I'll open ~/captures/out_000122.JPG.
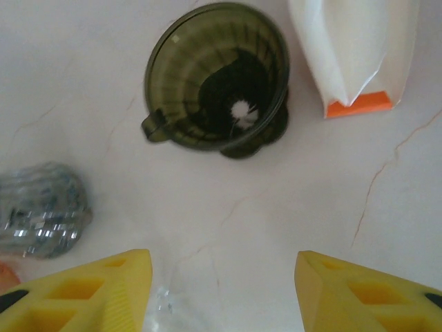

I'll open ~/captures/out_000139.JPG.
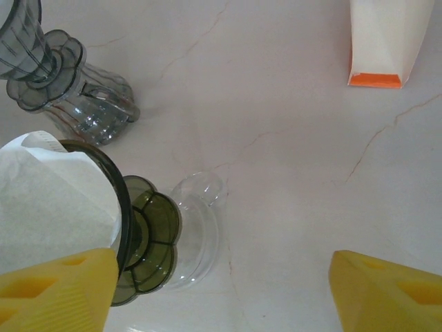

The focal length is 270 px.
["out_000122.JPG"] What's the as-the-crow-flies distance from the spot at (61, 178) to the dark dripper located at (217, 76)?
Between the spot at (61, 178) and the dark dripper located at (217, 76), the distance is 19.9 centimetres.
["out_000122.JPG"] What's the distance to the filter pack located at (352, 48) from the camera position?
The camera is separated from the filter pack located at (352, 48) by 17.2 centimetres.
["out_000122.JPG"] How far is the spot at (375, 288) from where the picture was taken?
The camera depth at the spot at (375, 288) is 7.0 centimetres.
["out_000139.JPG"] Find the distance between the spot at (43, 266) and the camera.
Measured from the camera, the spot at (43, 266) is 7.6 centimetres away.
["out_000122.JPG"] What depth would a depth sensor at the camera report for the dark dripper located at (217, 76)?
Relative to the camera, the dark dripper located at (217, 76) sits at a depth of 23.5 centimetres.
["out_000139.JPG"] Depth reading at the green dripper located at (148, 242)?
The range from the camera to the green dripper located at (148, 242) is 20.3 centimetres.
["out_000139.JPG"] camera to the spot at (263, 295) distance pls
The image puts the spot at (263, 295) at a depth of 26.4 centimetres.
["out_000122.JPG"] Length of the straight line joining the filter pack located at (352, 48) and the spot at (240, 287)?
A straight line from the filter pack located at (352, 48) to the spot at (240, 287) would be 21.0 centimetres long.
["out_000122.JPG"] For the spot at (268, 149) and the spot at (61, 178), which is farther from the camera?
When the spot at (268, 149) and the spot at (61, 178) are compared by camera distance, the farther is the spot at (61, 178).
